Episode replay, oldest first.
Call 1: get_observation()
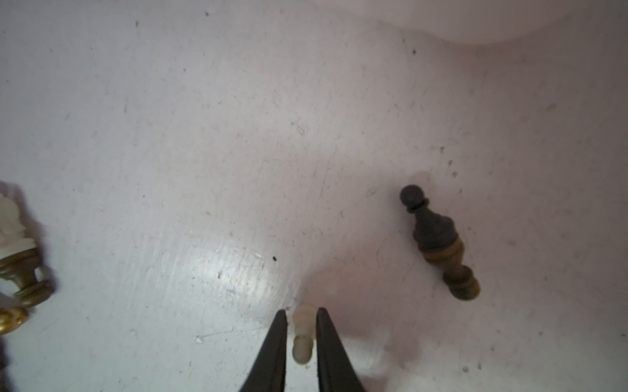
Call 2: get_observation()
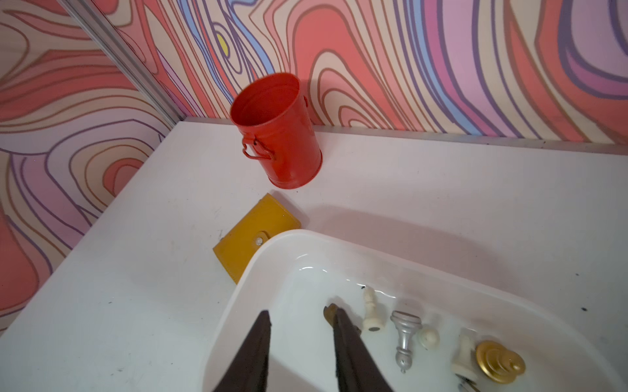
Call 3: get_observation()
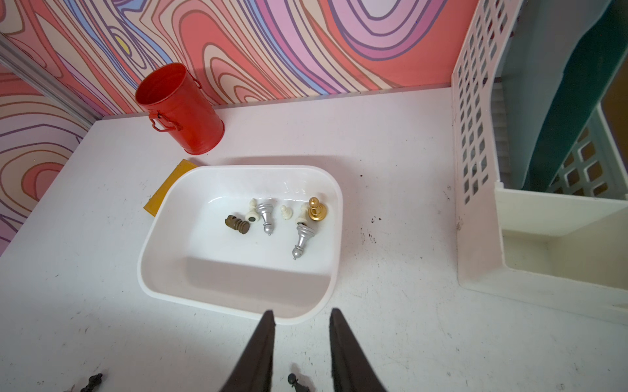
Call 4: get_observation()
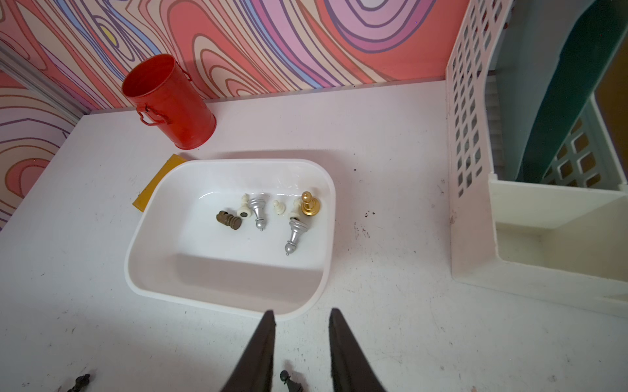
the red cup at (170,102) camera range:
350 millimetres
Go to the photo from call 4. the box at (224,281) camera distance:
292 millimetres
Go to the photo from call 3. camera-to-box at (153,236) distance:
298 millimetres
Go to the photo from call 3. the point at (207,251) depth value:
330 millimetres
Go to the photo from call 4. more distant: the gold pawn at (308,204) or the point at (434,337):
the gold pawn at (308,204)
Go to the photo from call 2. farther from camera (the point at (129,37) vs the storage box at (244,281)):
the point at (129,37)
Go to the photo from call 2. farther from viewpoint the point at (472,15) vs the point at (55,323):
the point at (55,323)
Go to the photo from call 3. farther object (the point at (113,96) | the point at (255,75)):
the point at (113,96)
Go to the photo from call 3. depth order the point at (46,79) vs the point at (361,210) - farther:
the point at (46,79)
